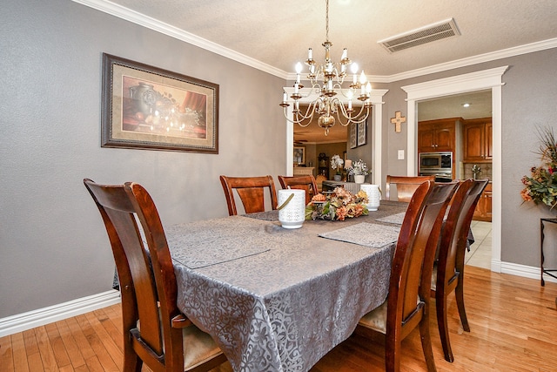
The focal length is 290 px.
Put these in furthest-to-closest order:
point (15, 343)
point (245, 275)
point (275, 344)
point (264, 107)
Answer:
point (264, 107) > point (15, 343) > point (245, 275) > point (275, 344)

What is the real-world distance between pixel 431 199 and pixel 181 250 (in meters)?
0.90

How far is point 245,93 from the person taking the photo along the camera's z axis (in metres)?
3.31

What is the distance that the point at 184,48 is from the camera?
2.73 m

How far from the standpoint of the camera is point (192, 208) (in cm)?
283

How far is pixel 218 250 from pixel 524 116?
3465mm

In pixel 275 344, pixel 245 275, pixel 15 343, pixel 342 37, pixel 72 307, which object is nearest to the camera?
pixel 275 344

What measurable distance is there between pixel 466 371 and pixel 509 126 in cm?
264

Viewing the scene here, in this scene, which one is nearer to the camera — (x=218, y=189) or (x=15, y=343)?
(x=15, y=343)

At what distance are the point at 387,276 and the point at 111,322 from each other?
193 centimetres

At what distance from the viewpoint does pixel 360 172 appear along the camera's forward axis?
4.60m

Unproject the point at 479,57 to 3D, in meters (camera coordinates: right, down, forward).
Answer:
(2.20, -1.41, 3.18)

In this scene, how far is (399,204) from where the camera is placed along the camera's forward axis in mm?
2424

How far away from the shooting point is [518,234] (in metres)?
3.03

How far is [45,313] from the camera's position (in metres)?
2.00

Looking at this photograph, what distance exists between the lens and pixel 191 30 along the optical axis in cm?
266

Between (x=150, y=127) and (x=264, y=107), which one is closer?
(x=150, y=127)

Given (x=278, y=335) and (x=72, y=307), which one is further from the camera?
(x=72, y=307)

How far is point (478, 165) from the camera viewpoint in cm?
642

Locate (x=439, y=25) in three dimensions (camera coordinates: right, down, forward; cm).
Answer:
(139, -138, 251)

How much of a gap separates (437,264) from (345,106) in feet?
10.7

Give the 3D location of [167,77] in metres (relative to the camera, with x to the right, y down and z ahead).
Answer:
(-0.99, -0.97, 2.58)

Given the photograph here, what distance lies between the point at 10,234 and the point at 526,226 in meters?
4.41
